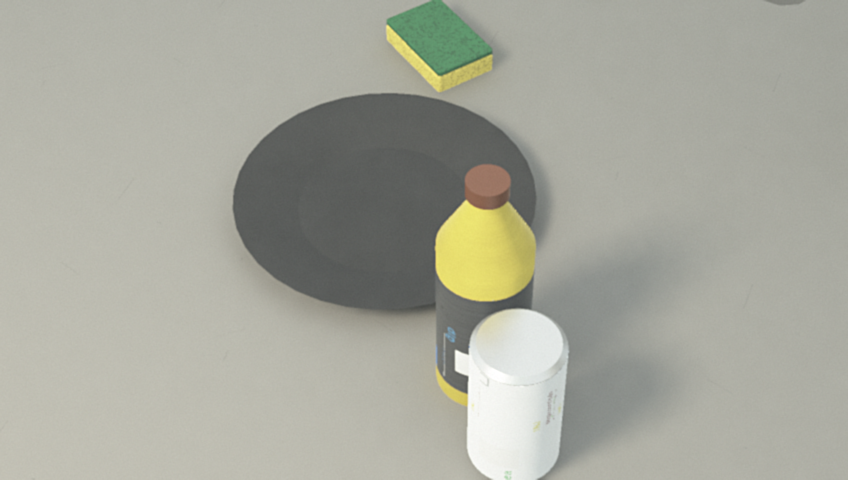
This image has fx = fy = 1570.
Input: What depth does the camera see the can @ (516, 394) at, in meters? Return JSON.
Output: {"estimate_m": 1.03}
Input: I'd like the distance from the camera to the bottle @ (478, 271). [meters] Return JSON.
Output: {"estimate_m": 1.05}
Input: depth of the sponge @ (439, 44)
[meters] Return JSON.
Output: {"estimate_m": 1.41}
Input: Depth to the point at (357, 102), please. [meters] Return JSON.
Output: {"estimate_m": 1.36}
